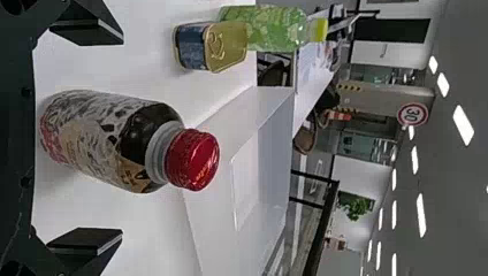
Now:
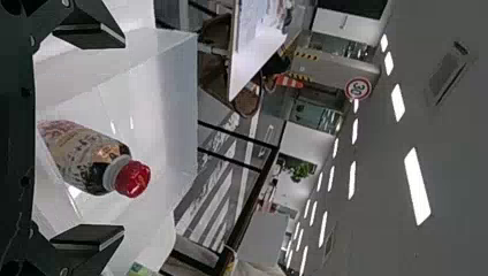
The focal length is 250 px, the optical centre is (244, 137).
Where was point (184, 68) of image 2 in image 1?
[282, 115]
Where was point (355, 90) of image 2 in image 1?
[409, 116]
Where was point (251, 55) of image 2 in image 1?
[307, 95]
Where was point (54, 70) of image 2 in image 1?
[217, 127]
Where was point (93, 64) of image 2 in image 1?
[239, 120]
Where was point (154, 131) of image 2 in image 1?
[253, 170]
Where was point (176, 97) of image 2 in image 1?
[272, 139]
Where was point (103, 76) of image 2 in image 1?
[253, 128]
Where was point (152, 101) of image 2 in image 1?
[253, 145]
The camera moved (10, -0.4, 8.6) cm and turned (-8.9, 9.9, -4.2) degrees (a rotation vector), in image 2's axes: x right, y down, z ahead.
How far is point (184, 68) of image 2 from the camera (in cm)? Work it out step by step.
Same point in image 1: (282, 115)
Lens distortion: small
With the camera's turn undone = (282, 115) rotated by (8.9, -9.9, 4.2) degrees = (242, 77)
Parallax in x = 242 - 184 = 58 px
Pixels from centre = 242 - 244 = -2 px
Depth = (focal length · move right - pixels from centre · move ahead) / parallax = (250 · 10 - (-2) · 8.6) / 58 = (2500 - (-17.2)) / 58 = 2517.2 / 58 = 43.4 cm
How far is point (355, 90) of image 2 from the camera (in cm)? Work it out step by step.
Same point in image 1: (409, 116)
Lens distortion: small
With the camera's turn undone = (409, 116) rotated by (8.9, -9.9, 4.2) degrees = (358, 90)
Parallax in x = 358 - 355 = 3 px, too small to triangulate
Estimated depth ≈ 467.8 cm
